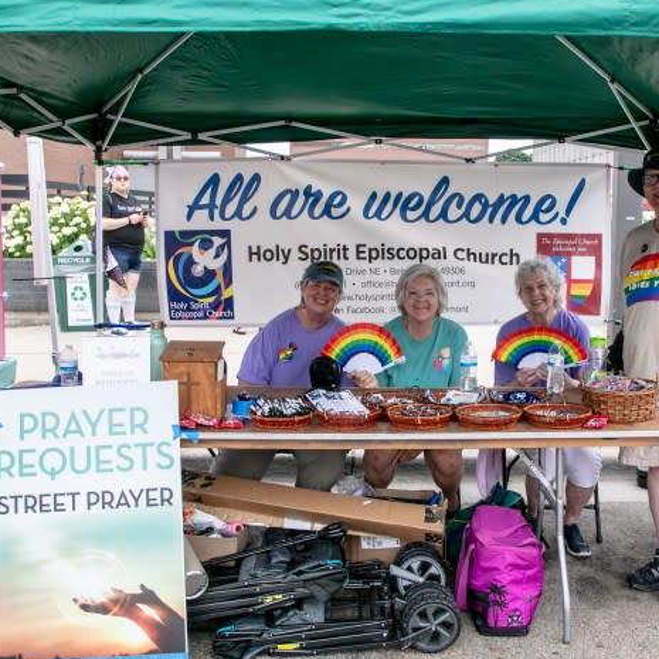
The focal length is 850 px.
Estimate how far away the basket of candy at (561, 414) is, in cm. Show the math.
Edge pixels: (523, 415), (591, 416)
Actual span ≈ 25.4 cm
Apparent span = √((591 − 523)² + (416 − 415)²) = 68 px
Depth = focal length × actual span / apparent span = 850 × 25.4 / 68 = 317.5 cm
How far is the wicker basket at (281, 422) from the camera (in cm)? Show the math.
Edge pixels: (250, 421), (312, 421)
Actual span ≈ 22.5 cm
Apparent span = 312 − 250 = 62 px
Depth = focal length × actual span / apparent span = 850 × 22.5 / 62 = 308.5 cm
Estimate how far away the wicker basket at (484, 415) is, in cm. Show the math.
Edge pixels: (455, 415), (521, 415)
Actual span ≈ 24.7 cm
Apparent span = 521 − 455 = 66 px
Depth = focal length × actual span / apparent span = 850 × 24.7 / 66 = 318.1 cm
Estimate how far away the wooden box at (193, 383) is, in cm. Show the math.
Edge pixels: (193, 340), (193, 416)
Actual span ≈ 28.3 cm
Apparent span = 416 − 340 = 76 px
Depth = focal length × actual span / apparent span = 850 × 28.3 / 76 = 316.5 cm
